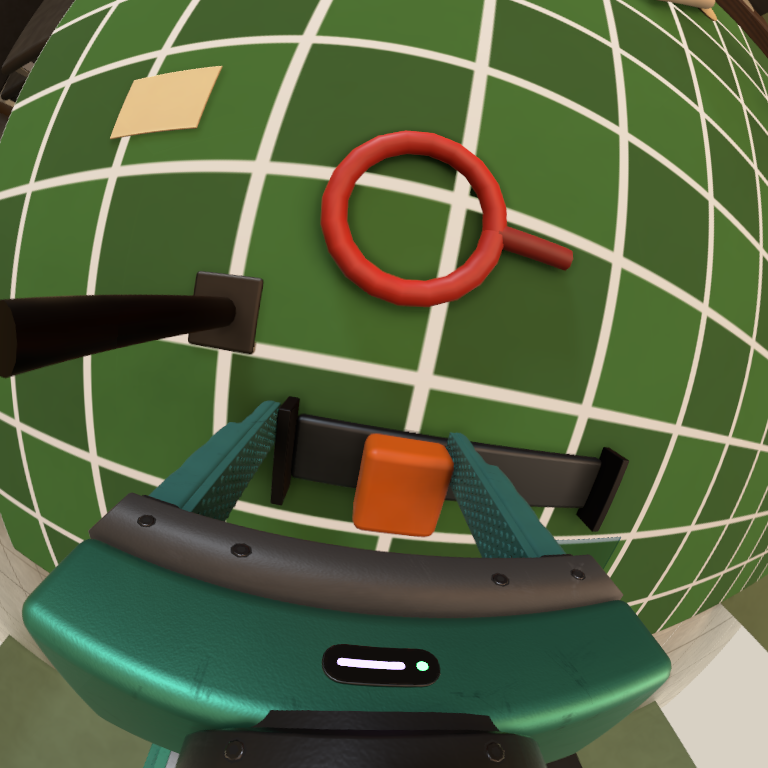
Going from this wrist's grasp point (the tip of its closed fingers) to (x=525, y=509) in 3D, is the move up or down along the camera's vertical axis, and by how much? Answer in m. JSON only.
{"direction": "down", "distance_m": 0.019}

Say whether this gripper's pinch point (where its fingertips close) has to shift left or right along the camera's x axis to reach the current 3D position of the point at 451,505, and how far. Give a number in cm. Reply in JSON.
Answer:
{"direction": "right", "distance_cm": 6.3}

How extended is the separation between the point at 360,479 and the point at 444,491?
4.7cm

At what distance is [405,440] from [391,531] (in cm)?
5.4

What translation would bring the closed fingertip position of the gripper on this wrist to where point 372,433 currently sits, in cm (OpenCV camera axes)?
(0.5, 0.0, 1.1)

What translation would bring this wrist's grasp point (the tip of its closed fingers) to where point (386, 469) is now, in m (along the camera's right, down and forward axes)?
(0.014, 0.013, -0.030)

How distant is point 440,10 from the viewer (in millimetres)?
151

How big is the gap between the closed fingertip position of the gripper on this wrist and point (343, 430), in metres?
0.016

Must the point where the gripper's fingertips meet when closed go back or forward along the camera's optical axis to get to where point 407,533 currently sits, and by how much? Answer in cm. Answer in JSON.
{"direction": "back", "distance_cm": 1.9}

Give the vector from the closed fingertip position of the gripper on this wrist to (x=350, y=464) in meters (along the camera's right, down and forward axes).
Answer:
(-0.009, 0.021, 0.014)

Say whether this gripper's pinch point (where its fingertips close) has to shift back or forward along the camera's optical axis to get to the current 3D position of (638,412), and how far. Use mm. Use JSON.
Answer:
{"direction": "forward", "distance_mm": 28}

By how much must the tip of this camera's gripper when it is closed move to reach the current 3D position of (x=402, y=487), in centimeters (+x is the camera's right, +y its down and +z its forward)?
(2.3, 2.4, -2.7)

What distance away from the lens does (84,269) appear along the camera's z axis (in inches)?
7.25

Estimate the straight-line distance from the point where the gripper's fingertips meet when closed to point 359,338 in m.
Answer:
0.060

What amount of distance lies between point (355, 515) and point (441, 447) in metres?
0.064

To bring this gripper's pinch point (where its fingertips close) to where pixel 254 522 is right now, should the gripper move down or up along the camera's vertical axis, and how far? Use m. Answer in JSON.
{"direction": "down", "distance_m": 0.075}

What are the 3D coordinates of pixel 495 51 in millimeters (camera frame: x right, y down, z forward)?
(86, -256, 163)

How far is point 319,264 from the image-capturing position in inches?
7.80

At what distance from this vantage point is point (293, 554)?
66 mm

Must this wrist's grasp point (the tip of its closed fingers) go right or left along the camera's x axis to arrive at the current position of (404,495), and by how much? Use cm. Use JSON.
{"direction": "right", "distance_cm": 2.4}
